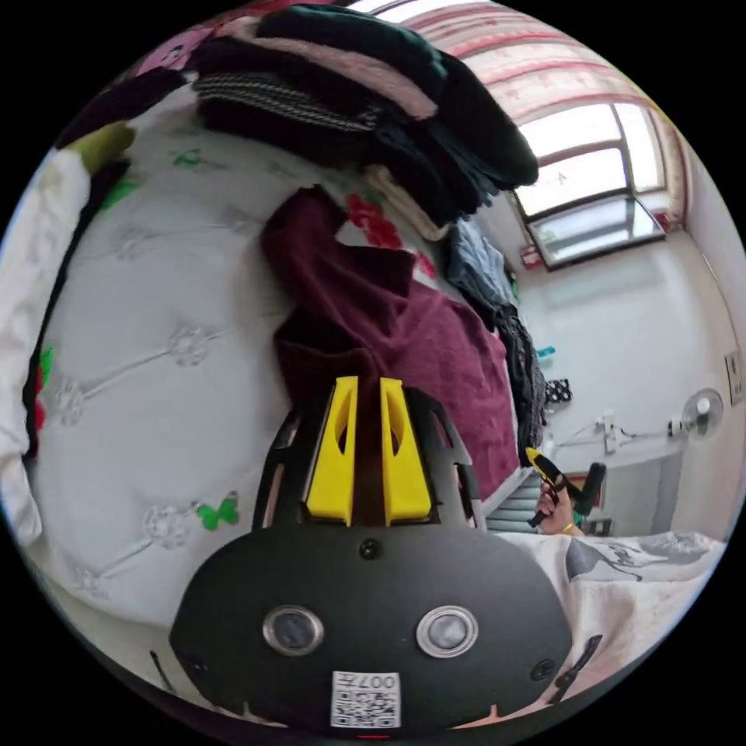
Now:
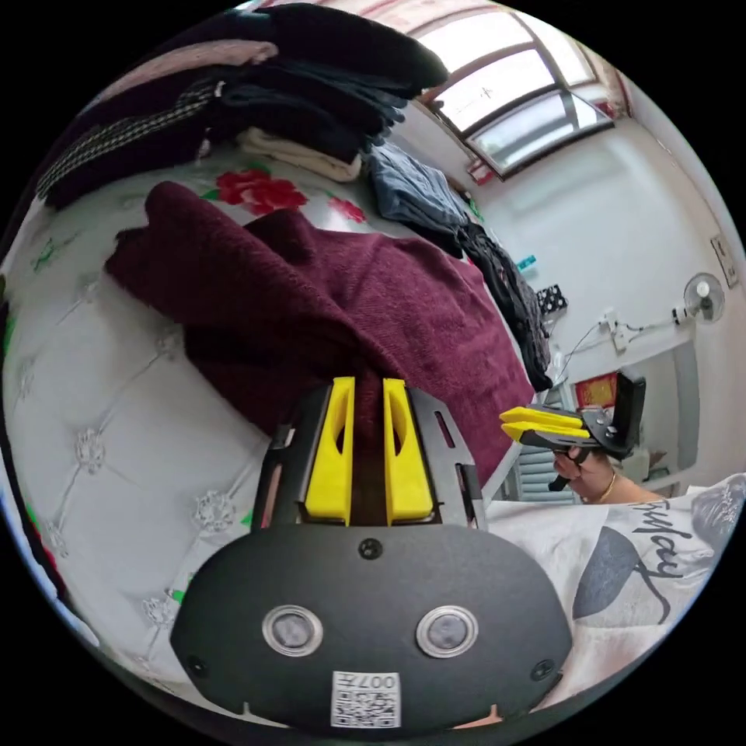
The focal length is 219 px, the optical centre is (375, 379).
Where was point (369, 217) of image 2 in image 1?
[438, 276]
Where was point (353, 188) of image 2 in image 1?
[432, 248]
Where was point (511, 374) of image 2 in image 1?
[505, 440]
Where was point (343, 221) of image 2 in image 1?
[420, 273]
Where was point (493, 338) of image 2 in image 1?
[500, 405]
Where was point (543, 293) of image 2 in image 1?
[552, 383]
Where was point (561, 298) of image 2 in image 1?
[567, 392]
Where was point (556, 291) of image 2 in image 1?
[564, 385]
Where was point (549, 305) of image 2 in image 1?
[555, 396]
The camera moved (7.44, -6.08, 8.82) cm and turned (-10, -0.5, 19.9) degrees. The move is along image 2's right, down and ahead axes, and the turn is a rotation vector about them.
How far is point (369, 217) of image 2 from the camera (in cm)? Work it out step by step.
Same point in image 1: (438, 276)
Lens distortion: too large to triangulate
Depth by eye ≈ 43.9 cm
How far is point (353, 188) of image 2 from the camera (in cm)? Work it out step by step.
Same point in image 1: (432, 248)
Lens distortion: too large to triangulate
Depth by eye ≈ 45.0 cm
